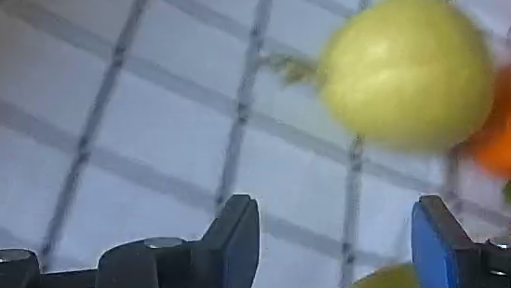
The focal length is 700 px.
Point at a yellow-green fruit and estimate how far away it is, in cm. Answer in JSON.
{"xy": [404, 73], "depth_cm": 23.5}
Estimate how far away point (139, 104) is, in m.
0.222
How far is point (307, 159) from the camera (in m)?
0.247
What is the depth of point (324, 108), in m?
0.266
